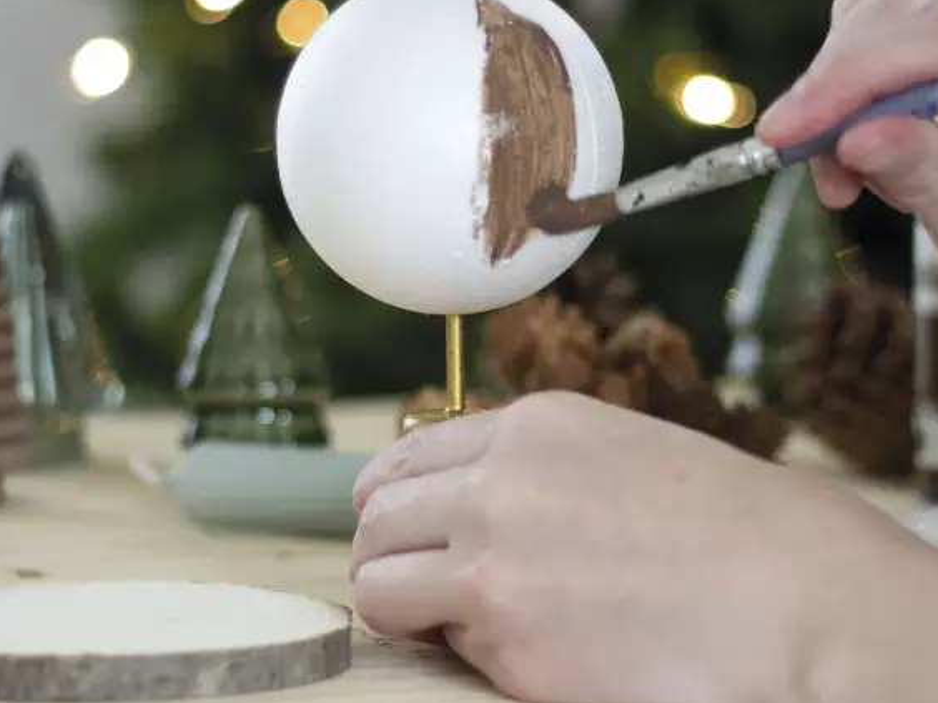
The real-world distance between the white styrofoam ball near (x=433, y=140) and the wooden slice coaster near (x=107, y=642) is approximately 15.1 centimeters.
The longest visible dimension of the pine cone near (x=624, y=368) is 9.1 centimeters.
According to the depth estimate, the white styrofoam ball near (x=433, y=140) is 71.0 centimeters from the camera.
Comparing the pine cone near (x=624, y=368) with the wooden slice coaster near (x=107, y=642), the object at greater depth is the pine cone.
